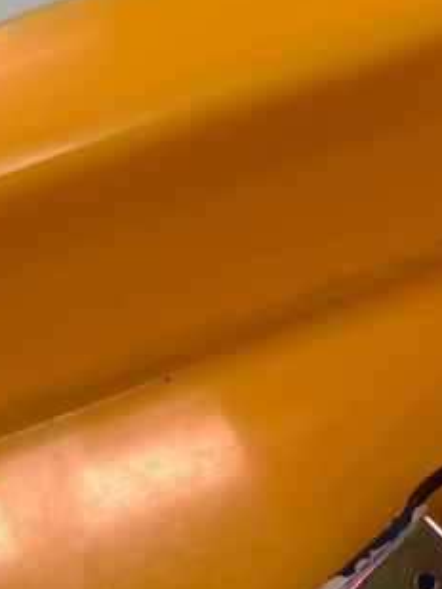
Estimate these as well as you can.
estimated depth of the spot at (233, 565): 12 centimetres
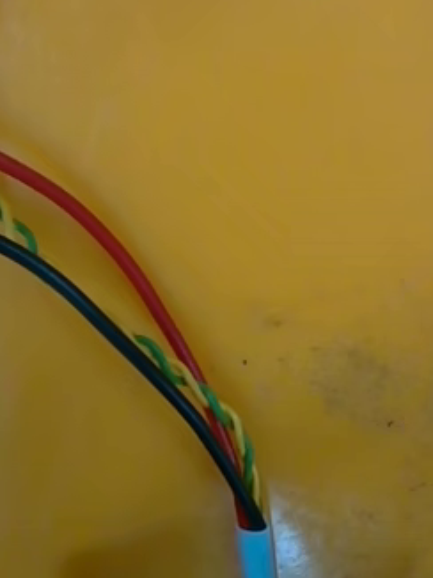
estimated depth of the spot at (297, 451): 10 centimetres
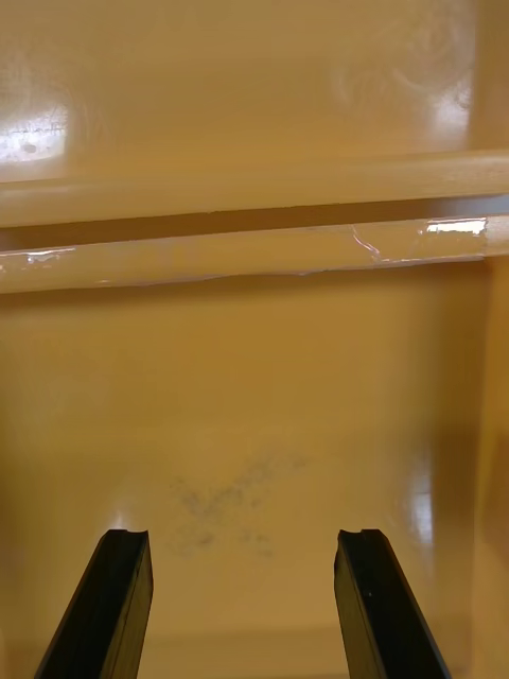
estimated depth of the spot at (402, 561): 26 centimetres
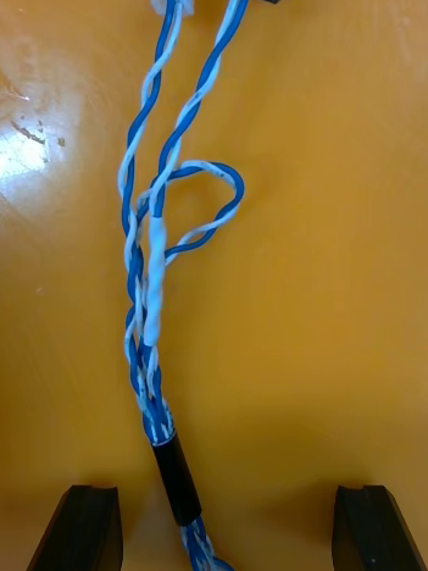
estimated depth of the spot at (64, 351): 10 centimetres
